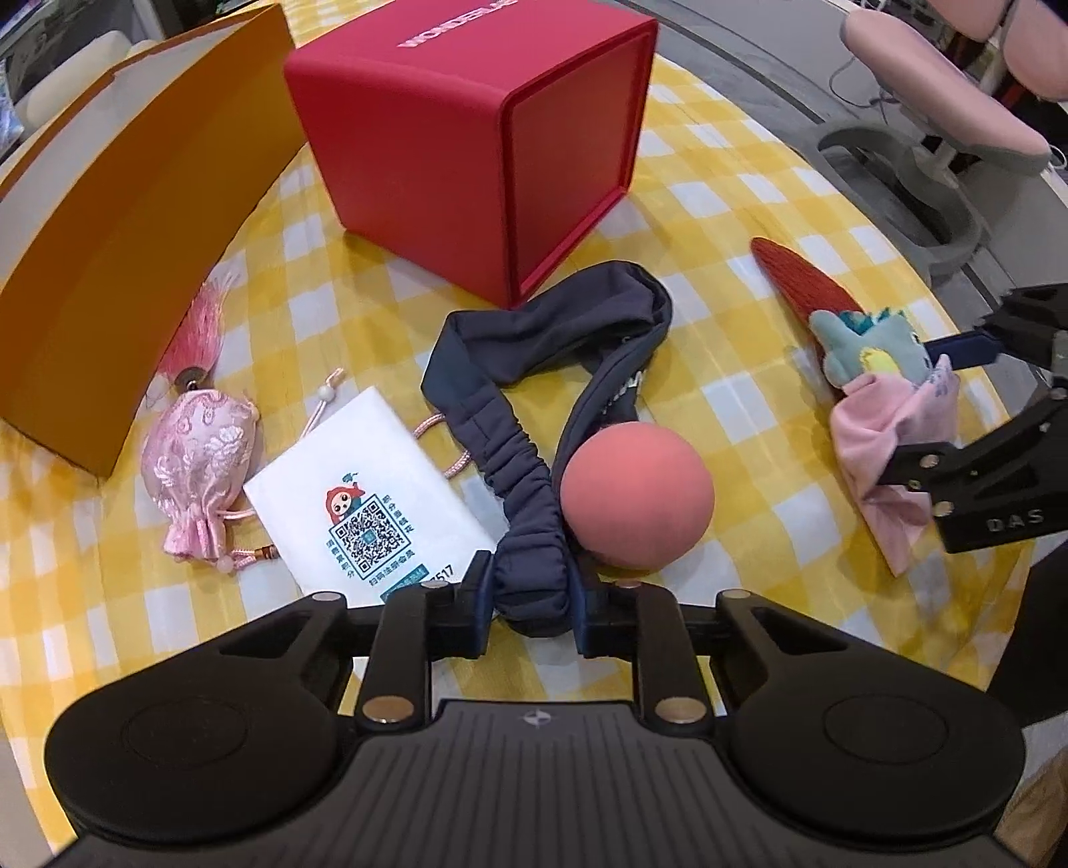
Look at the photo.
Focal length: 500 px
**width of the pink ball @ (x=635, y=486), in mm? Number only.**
48

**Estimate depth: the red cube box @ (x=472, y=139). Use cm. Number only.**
13.4

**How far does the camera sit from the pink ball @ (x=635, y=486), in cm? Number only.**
14.7

